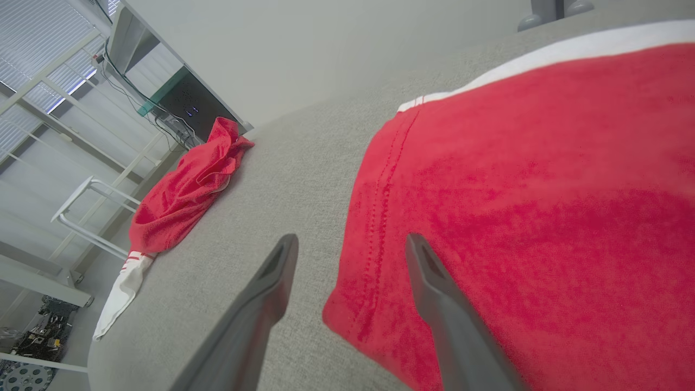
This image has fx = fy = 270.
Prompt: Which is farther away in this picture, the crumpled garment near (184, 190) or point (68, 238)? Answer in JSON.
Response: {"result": "point (68, 238)"}

